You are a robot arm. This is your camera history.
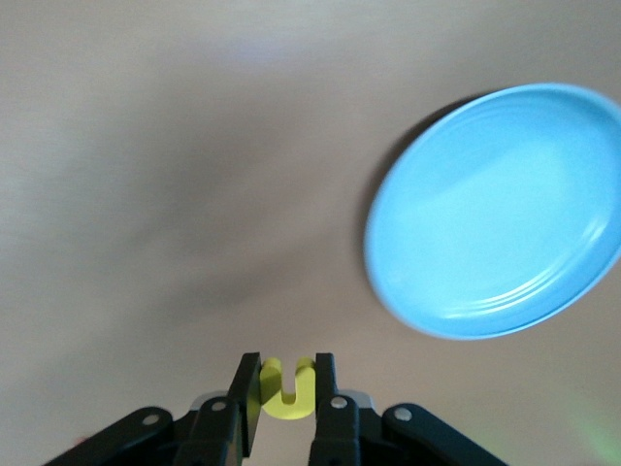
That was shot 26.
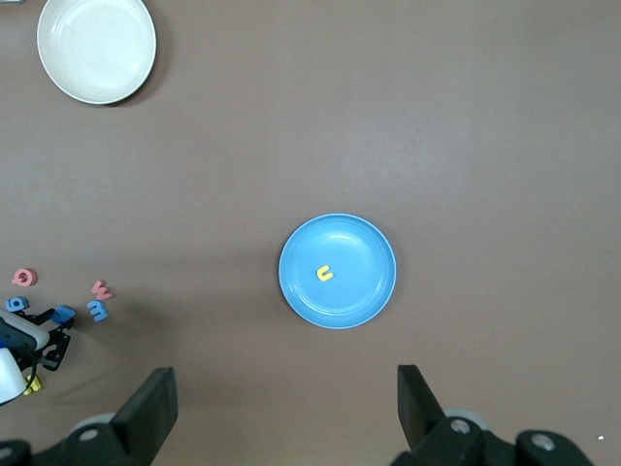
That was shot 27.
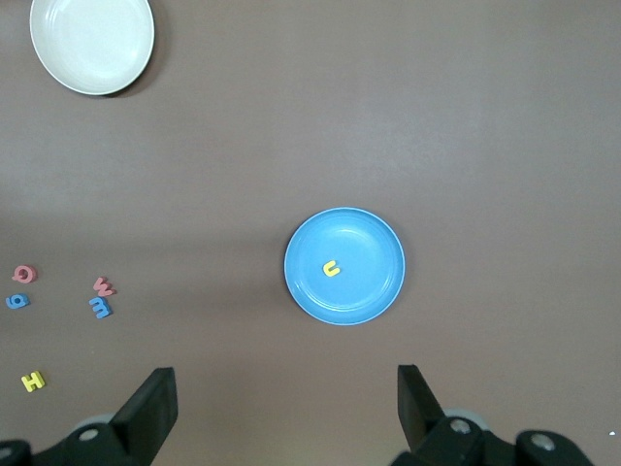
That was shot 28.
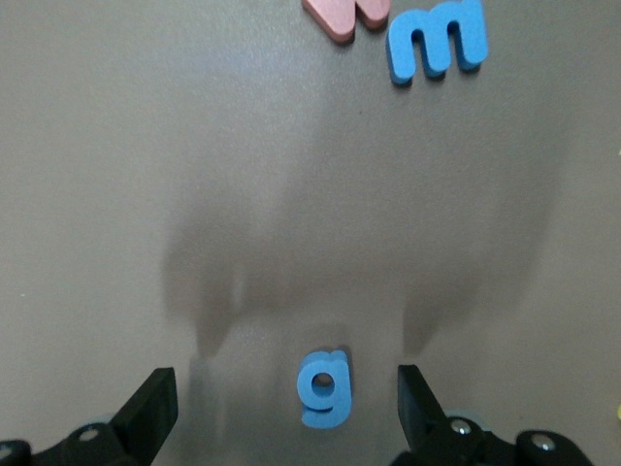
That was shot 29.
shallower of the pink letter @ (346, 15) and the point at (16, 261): the pink letter @ (346, 15)
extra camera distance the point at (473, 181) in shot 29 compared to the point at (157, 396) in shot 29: 2.7 centimeters
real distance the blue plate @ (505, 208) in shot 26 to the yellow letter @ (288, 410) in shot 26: 22.0 centimeters
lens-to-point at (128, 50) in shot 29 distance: 15.2 centimeters
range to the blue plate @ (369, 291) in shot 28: 63.7 centimeters
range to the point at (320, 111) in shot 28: 61.0 centimeters
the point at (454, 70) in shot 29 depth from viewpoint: 15.1 centimeters
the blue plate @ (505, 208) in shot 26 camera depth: 27.9 centimeters
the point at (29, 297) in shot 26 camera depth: 28.7 centimeters
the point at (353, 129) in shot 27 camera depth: 63.4 centimeters
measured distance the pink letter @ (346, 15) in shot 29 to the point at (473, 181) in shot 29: 8.4 centimeters
